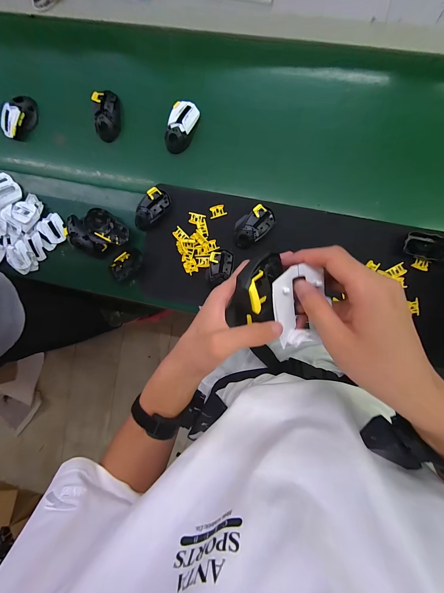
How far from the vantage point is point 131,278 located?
2.285 ft

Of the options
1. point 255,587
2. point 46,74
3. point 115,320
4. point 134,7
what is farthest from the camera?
point 115,320

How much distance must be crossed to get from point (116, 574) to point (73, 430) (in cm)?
202.5

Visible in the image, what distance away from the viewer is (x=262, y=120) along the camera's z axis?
671mm

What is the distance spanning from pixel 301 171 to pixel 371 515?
0.699 m

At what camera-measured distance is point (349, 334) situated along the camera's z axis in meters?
0.193

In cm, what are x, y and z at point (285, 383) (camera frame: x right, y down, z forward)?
(8.1, 11.1, 30.8)

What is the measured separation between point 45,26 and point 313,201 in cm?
86.8

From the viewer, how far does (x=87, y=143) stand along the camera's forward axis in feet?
2.494

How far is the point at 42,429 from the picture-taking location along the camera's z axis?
1.757m

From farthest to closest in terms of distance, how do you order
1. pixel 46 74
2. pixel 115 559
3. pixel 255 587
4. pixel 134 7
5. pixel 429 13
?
pixel 46 74
pixel 134 7
pixel 429 13
pixel 115 559
pixel 255 587

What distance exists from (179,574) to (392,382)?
0.195 m

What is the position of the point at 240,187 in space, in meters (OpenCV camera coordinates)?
(0.054, -0.321, 0.718)

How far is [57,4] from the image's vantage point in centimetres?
64.9

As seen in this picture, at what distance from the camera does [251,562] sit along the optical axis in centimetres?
14.8

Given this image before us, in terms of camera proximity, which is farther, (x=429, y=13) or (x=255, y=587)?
(x=429, y=13)

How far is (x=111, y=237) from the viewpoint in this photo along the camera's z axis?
66.4 centimetres

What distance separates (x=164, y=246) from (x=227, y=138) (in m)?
0.362

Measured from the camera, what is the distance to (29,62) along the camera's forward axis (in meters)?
0.693

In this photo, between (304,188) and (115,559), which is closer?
(115,559)

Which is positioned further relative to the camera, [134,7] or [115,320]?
[115,320]

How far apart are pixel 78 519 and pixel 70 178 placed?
0.790 m

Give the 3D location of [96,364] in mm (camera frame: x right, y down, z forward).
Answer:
(-842, 456, 1635)
